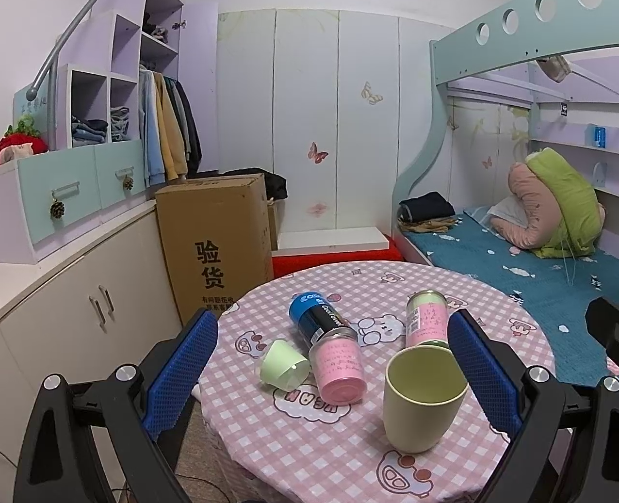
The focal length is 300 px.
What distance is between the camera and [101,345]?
71.0 centimetres

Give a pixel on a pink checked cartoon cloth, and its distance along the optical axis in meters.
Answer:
[347, 474], 0.233 meters

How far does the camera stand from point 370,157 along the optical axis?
1.762 m

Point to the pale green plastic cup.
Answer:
(422, 397)

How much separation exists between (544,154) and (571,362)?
4.184 feet

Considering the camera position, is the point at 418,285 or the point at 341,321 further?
the point at 418,285

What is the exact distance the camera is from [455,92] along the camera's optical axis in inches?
61.27

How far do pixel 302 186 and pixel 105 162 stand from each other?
1178 mm

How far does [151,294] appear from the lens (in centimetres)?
107.8

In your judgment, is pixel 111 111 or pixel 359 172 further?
pixel 359 172

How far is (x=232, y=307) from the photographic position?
0.544 metres

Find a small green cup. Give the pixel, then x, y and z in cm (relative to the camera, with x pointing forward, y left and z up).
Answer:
(284, 365), at (33.3, 3.1, -13.4)

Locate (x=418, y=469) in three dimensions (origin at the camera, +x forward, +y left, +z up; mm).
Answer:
(223, -101, -221)

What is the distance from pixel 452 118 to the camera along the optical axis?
5.426 feet

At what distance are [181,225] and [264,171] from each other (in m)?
0.717

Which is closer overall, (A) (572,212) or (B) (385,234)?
(A) (572,212)

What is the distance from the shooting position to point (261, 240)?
1.229 m

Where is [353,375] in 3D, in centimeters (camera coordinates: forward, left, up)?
(30.7, -4.7, -13.8)

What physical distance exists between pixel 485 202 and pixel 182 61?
225.5 cm

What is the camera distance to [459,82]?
1517 millimetres
